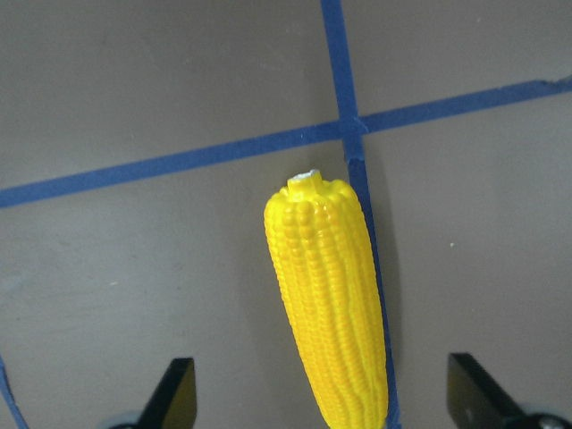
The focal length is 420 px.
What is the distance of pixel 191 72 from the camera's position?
0.685 ft

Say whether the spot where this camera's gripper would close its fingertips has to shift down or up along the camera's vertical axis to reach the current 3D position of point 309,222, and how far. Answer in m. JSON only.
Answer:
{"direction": "up", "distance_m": 0.054}

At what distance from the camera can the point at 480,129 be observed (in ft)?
0.732

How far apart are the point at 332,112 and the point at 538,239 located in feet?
0.474

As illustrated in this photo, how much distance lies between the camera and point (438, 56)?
211 millimetres

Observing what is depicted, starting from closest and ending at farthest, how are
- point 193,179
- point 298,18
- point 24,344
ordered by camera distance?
point 298,18, point 193,179, point 24,344

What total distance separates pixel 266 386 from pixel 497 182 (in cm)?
18.7

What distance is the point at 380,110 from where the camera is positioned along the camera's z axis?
0.218 meters

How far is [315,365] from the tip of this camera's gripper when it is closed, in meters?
0.065

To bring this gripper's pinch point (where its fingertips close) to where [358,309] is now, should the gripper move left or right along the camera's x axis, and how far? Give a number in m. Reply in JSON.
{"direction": "right", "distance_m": 0.024}

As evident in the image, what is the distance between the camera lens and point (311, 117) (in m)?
0.218

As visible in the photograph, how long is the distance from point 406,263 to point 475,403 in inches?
4.97

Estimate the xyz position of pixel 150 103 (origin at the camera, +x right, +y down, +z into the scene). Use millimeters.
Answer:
(-70, -57, 212)

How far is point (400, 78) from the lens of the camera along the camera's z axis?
8.41 inches

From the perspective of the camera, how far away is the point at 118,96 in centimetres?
21.1

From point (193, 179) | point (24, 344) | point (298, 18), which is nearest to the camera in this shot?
point (298, 18)

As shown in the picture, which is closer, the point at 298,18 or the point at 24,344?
the point at 298,18

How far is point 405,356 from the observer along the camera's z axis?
265 mm

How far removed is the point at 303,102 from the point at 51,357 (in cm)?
21.5

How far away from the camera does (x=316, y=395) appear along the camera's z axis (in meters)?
0.234

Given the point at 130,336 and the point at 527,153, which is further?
the point at 130,336

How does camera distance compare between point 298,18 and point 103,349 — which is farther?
point 103,349

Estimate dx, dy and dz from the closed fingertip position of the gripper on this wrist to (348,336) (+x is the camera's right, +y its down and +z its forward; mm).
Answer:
(19, 4, 50)

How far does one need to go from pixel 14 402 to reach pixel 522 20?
1.211 ft

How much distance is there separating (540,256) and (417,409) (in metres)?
0.127

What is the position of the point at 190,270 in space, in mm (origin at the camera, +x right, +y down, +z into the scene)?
(-56, 32, 241)

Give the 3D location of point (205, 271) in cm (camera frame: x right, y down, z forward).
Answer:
(-4.8, 3.3, 24.1)
